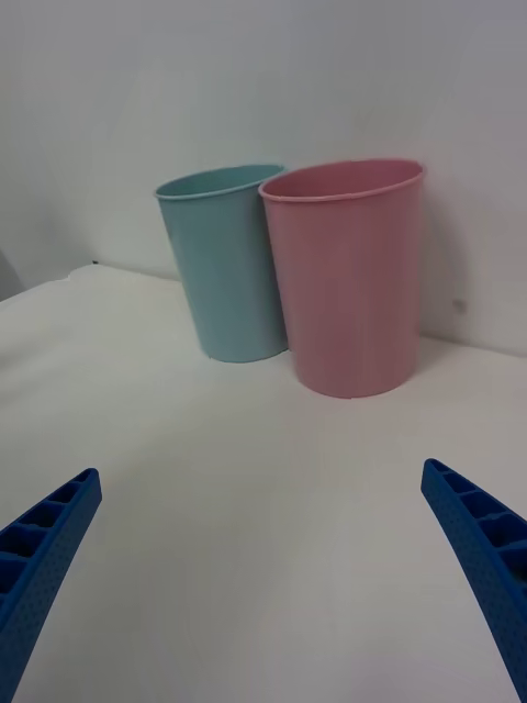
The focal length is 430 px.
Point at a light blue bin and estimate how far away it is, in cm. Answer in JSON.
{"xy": [219, 235], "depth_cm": 48.1}
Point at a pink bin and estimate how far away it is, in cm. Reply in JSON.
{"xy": [346, 257], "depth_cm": 39.0}
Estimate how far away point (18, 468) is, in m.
0.47
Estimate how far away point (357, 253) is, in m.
0.39
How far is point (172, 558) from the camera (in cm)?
34.5
